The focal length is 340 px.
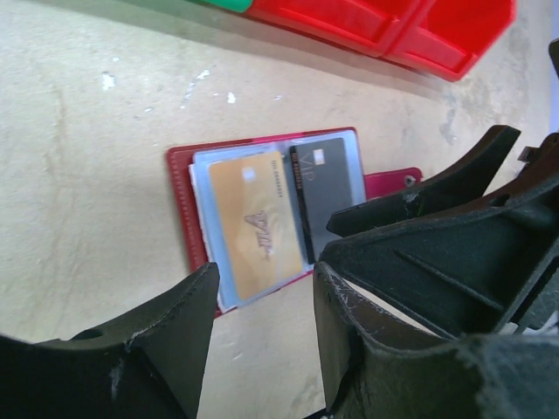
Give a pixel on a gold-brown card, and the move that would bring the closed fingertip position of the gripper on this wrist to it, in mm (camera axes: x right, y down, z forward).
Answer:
(253,223), offset (-11, -18, 67)

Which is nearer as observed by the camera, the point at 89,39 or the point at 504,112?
the point at 89,39

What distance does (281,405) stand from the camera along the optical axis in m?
0.245

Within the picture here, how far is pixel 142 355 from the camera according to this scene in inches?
2.55

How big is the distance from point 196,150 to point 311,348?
0.170 meters

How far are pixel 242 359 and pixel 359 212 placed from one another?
0.404 feet

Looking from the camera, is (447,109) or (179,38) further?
(447,109)

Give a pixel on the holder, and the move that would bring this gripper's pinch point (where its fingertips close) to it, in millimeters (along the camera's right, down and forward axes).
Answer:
(264, 284), offset (-5, 22, 73)

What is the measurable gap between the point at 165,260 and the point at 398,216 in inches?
5.49

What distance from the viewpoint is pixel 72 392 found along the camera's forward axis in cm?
4.8

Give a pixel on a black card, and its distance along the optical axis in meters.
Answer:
(332, 188), 0.253 meters

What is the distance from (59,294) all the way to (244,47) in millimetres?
178

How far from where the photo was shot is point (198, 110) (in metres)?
0.202

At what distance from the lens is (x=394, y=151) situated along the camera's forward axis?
1.047 ft

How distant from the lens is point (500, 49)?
45.8 cm

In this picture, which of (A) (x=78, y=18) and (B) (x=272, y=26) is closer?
(A) (x=78, y=18)

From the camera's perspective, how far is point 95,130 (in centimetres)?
16.9

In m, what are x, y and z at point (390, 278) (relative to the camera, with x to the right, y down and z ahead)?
(0.050, 0.031, 0.157)

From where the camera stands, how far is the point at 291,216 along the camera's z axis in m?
0.233

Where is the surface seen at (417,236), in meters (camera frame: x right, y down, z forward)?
(0.059, 0.011, 0.149)
